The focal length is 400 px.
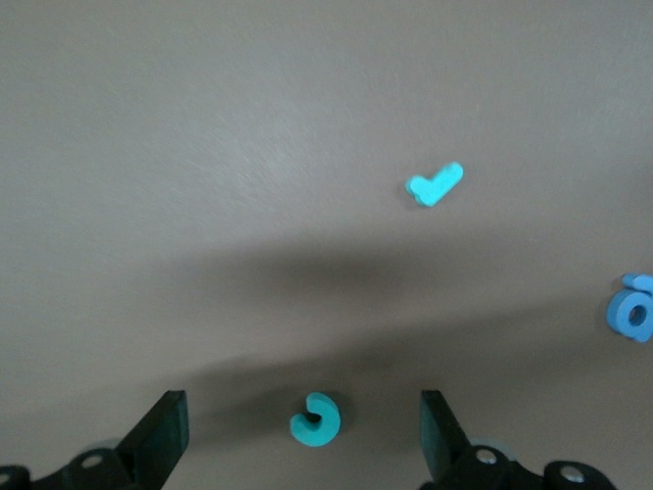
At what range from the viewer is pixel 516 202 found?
20.2cm

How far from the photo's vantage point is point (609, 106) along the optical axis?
20.2cm

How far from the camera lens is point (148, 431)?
119mm

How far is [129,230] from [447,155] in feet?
0.527

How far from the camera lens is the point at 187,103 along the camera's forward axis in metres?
0.187

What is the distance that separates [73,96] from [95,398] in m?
0.147

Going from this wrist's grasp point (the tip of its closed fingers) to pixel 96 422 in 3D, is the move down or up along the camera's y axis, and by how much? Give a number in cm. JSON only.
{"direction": "down", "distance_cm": 2.5}

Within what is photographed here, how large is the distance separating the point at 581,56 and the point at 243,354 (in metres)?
0.228

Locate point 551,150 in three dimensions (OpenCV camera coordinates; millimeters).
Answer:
(114, -51, 201)

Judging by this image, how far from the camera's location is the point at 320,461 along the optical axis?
0.681 feet

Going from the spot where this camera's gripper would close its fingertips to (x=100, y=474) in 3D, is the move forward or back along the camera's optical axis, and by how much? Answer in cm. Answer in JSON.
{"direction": "back", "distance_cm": 6.7}

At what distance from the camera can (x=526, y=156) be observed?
0.657ft

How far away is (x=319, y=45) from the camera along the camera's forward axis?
0.189 m

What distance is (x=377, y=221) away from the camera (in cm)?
19.8

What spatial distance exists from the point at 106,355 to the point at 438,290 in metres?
0.170

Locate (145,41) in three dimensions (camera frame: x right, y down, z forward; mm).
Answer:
(-86, -97, 183)

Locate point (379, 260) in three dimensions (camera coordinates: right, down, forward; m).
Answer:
(0.025, 0.006, 0.200)

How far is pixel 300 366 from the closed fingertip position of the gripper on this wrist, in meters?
0.039

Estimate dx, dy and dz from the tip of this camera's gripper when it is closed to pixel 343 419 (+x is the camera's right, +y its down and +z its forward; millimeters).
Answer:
(17, 27, 43)

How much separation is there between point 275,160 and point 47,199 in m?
0.110

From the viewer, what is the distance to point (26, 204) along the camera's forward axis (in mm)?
186

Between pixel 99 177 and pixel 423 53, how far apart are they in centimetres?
16.8
